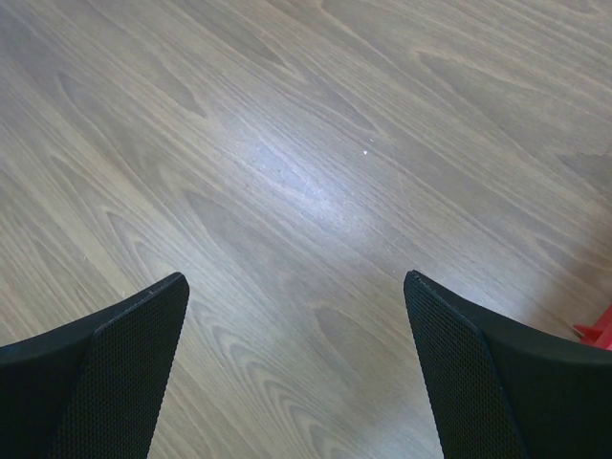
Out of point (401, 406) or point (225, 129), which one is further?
point (225, 129)

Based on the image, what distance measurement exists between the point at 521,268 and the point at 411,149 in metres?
0.118

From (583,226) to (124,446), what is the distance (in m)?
0.292

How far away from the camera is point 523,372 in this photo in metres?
0.068

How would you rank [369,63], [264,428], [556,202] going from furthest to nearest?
[369,63], [264,428], [556,202]

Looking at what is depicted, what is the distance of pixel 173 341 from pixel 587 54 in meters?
0.338

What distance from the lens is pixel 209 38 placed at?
14.17 inches

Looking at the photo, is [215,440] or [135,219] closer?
[215,440]

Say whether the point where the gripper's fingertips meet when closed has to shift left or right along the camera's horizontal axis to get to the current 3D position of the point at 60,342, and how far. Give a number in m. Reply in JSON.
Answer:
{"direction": "left", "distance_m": 0.048}

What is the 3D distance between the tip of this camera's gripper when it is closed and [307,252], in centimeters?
15.1

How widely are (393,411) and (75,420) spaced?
23.4cm

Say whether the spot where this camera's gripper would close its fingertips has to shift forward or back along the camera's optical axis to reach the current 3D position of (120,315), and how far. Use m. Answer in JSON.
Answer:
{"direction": "back", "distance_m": 0.049}

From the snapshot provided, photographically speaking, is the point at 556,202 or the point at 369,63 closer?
the point at 556,202

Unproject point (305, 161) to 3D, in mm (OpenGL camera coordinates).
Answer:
(-3, 59, -314)

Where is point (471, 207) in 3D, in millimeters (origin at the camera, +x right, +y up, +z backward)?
(120, 18, -276)

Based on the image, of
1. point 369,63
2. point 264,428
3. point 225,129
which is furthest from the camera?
point 225,129

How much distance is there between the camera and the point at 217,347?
305mm

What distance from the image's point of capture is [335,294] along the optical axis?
0.950ft

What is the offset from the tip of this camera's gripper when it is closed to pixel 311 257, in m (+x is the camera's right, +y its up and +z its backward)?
(0.008, -0.001, -0.150)

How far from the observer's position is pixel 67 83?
39.5 cm

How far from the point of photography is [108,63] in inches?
15.19

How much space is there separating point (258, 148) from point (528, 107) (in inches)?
8.45

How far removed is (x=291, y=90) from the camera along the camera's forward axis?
0.329 m

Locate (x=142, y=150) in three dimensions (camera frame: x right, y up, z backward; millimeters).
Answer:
(-158, 77, -356)

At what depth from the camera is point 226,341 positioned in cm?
30.4

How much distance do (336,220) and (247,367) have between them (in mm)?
136

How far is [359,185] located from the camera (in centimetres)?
29.9
